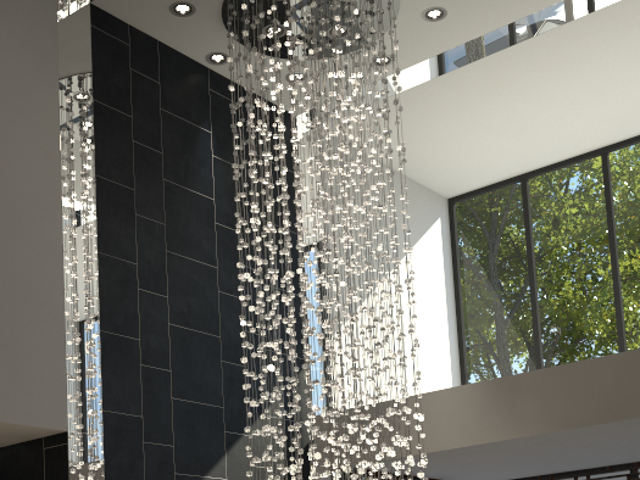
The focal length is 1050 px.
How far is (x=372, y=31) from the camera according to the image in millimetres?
8007

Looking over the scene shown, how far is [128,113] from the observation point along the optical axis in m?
8.09

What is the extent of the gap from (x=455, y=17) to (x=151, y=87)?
235 centimetres

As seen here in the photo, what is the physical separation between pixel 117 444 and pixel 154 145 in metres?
2.35

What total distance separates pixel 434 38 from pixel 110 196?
2.89 m

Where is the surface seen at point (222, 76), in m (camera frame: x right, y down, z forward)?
(-0.80, -1.28, 9.13)

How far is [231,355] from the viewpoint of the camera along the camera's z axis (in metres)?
8.27

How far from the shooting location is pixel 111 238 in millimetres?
7594

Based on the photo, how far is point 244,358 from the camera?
23.9 feet

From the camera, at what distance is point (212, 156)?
8748 millimetres

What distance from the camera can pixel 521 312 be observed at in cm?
1091

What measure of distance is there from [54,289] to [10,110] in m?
1.17

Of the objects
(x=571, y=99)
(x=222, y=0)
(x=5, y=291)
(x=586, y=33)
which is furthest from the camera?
(x=571, y=99)

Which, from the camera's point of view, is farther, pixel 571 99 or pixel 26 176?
pixel 571 99

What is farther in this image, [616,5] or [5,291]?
[616,5]

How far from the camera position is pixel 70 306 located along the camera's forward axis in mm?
7103

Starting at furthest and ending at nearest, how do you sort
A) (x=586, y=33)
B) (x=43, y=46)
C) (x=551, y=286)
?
(x=551, y=286) > (x=586, y=33) > (x=43, y=46)

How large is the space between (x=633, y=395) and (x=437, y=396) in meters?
1.65

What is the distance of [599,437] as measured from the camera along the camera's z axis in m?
8.20

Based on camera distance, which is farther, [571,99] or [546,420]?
[571,99]

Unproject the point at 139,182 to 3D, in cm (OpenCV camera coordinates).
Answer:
(-132, -40, 798)

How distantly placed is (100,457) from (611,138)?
6.15 meters

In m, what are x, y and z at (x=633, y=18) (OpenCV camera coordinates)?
(2.40, -1.64, 8.72)
